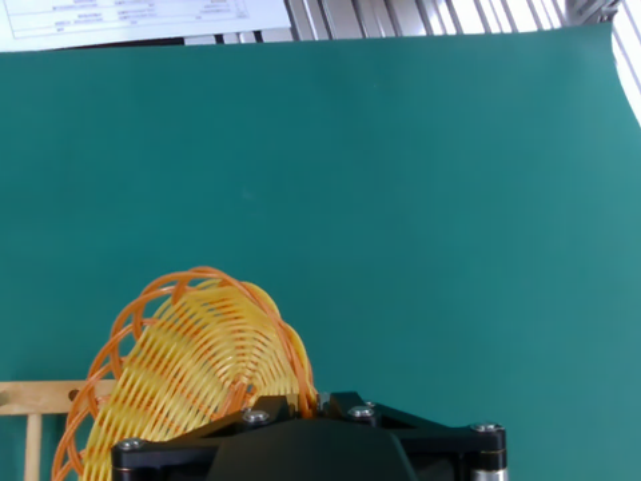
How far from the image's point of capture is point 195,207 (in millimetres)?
524

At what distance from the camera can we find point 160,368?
0.812 ft

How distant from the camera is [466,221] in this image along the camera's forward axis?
2.027 feet

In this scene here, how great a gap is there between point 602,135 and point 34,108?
0.614 meters

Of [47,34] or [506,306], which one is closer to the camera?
[47,34]

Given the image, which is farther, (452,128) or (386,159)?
(452,128)

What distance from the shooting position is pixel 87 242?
0.484 m

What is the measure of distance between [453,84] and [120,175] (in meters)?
0.371

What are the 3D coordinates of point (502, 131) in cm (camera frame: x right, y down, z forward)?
(20.1, -12.0, 67.2)

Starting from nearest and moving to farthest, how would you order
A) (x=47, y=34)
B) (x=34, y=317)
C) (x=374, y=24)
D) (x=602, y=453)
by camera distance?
(x=34, y=317) < (x=47, y=34) < (x=602, y=453) < (x=374, y=24)

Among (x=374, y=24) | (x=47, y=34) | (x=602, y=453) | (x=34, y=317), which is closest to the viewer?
(x=34, y=317)

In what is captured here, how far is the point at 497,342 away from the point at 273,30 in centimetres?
38.1

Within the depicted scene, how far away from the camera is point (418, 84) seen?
65.3cm

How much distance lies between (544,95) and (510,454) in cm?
40.7

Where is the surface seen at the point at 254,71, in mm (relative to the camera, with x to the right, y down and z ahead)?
(-64, -164, 587)

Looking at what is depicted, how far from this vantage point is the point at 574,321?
62.3 cm

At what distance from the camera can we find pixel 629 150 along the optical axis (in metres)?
0.730

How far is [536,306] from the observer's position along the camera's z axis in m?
0.613

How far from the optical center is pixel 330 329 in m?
0.530

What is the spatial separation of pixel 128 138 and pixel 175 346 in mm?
322

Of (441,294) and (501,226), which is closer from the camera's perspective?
(441,294)

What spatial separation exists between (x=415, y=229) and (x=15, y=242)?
1.160ft

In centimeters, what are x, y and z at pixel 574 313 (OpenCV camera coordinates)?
(26.3, 7.5, 62.7)
